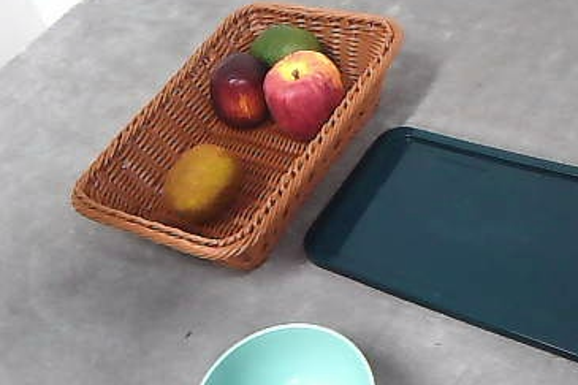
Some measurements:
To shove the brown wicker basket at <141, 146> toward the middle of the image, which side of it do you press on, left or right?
left
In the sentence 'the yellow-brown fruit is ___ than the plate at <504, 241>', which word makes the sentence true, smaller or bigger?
smaller
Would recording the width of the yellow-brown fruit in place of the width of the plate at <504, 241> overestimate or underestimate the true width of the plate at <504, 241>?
underestimate
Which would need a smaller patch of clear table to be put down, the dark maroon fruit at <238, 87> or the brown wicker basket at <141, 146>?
the dark maroon fruit
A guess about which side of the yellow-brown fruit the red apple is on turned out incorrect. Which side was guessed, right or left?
left
